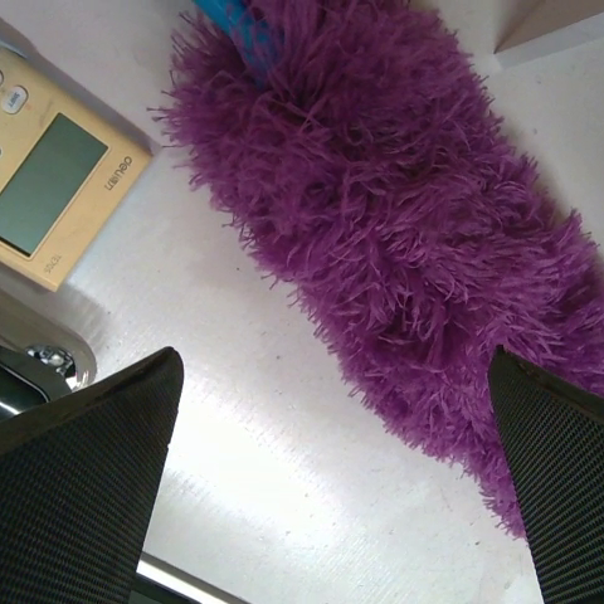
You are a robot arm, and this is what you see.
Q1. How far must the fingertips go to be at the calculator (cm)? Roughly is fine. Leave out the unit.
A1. 16

